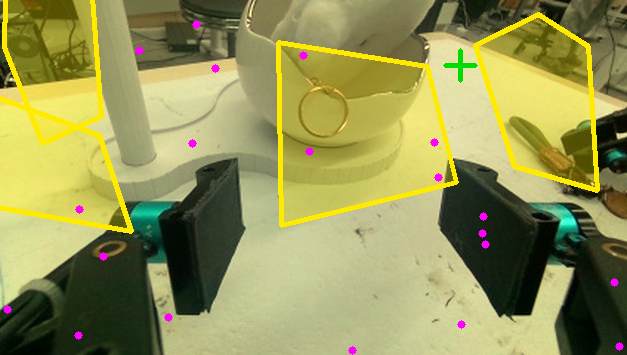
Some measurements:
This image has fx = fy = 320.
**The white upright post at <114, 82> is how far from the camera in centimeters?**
17.2 cm

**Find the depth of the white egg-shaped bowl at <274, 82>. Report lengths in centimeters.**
19.7 cm

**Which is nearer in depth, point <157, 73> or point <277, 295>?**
point <277, 295>

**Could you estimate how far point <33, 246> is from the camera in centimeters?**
16.7 cm

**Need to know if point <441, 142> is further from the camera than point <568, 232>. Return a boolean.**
true

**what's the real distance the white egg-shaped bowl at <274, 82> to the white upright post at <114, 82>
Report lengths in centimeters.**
8.7 cm

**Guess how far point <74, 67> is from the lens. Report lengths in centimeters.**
152.7 cm

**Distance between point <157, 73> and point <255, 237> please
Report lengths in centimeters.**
24.7 cm

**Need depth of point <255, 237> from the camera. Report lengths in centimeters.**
19.1 cm

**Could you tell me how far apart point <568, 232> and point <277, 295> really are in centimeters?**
12.9 cm

